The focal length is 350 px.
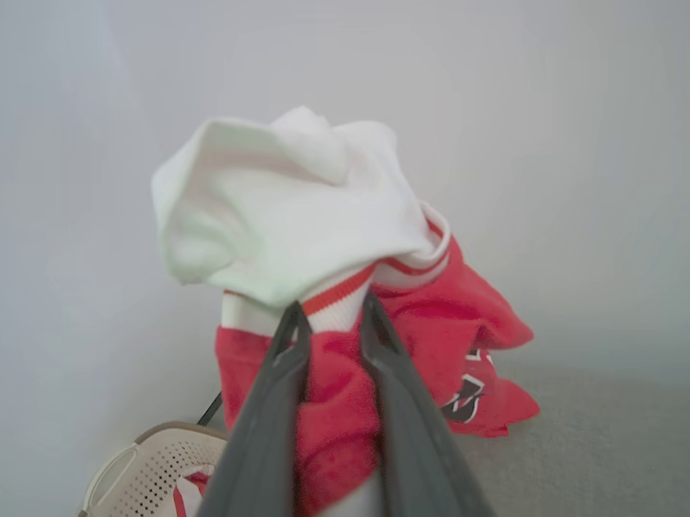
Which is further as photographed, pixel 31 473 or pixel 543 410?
pixel 31 473

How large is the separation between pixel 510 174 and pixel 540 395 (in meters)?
0.24

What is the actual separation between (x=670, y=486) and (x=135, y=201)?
28.87 inches

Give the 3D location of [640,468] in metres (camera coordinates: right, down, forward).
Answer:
(0.247, 0.177, 0.292)

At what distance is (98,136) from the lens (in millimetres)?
504

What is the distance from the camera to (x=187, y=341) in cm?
73.1

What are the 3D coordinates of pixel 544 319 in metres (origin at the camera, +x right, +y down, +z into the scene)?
(0.262, 0.080, 0.469)

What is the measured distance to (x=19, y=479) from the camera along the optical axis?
1.581ft

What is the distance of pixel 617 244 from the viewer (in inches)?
15.16

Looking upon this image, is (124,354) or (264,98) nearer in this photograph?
(264,98)

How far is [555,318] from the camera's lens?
1.513 feet

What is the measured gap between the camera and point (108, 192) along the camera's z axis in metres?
0.53

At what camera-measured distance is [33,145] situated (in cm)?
43.8

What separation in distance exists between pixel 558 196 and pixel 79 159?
2.065 feet

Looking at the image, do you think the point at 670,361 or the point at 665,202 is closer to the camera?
the point at 665,202

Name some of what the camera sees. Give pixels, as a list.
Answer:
- beige perforated basket [158, 459]
- garment [338, 402]

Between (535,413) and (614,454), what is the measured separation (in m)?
0.07

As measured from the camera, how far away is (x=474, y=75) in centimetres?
35.2
